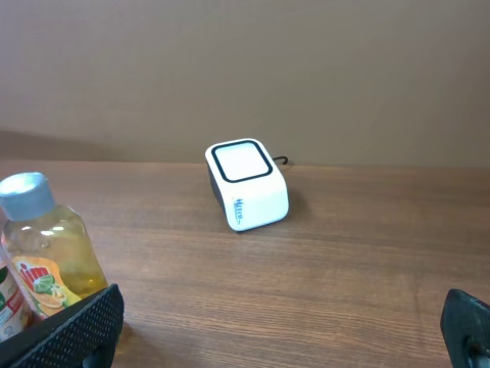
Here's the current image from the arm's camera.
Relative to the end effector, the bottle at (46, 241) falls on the left.
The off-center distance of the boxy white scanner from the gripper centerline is 4.7 centimeters to the left.
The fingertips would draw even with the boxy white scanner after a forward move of 32.9 centimeters.
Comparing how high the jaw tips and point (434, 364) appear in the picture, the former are higher.
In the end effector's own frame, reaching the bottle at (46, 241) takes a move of 17.5 centimeters to the left, 6.9 centimeters down and 12.9 centimeters forward.
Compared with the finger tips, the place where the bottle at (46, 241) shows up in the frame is higher.
